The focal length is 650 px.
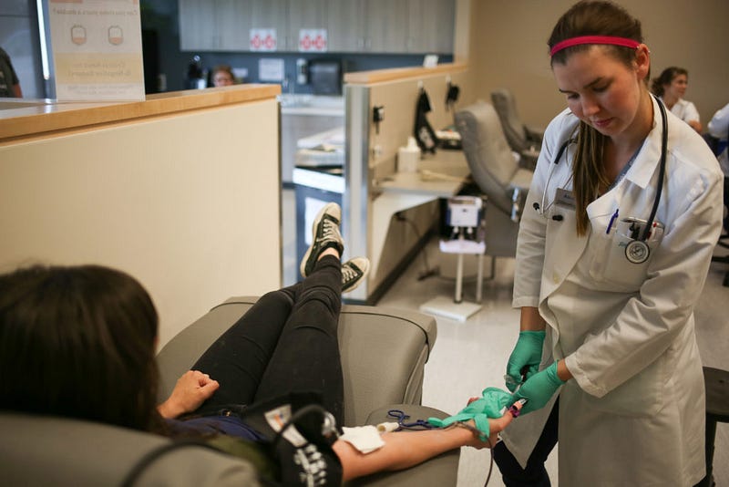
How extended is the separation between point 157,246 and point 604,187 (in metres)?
1.12

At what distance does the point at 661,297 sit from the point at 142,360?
0.90m

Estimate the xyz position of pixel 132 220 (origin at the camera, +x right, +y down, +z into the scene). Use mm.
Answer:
(-574, -57, 1608)

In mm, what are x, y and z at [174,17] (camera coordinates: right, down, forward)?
(-2065, -2451, 7066)

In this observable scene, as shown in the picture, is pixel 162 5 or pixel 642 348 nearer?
pixel 642 348

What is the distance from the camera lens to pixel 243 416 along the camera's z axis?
3.90 feet

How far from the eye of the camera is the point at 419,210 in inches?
175

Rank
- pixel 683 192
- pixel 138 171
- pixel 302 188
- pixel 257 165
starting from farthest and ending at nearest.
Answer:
pixel 302 188 → pixel 257 165 → pixel 138 171 → pixel 683 192

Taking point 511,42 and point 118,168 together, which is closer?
point 118,168

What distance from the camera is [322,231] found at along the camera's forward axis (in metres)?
2.21

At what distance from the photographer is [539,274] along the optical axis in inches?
57.2

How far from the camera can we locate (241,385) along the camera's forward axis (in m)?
1.45

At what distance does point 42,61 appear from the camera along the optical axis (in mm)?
4277

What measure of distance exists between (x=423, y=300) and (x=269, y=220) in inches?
53.5

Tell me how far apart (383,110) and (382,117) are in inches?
2.1

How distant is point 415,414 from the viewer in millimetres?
1355

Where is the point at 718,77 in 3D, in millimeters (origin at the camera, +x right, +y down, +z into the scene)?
(3312, -1556, 6082)

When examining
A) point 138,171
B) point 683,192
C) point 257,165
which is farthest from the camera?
point 257,165

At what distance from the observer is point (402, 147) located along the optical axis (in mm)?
3768

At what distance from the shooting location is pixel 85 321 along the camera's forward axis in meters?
0.77

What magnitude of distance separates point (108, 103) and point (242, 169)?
71cm

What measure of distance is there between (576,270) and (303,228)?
7.33ft

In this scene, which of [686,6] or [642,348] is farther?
[686,6]
